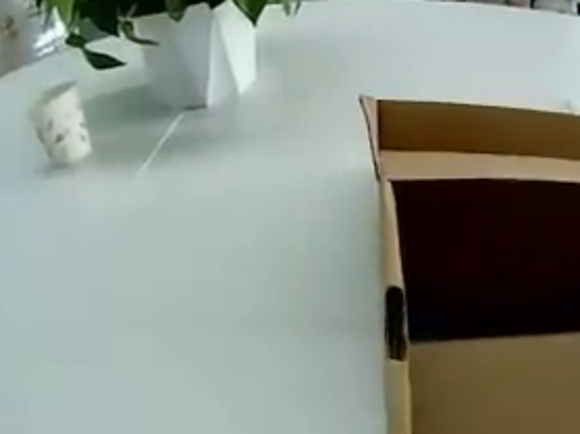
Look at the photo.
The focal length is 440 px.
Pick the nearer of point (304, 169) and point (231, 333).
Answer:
Point (231, 333), it seems.
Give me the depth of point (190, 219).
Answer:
About 353 mm from the camera.
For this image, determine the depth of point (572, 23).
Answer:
Roughly 758 mm.
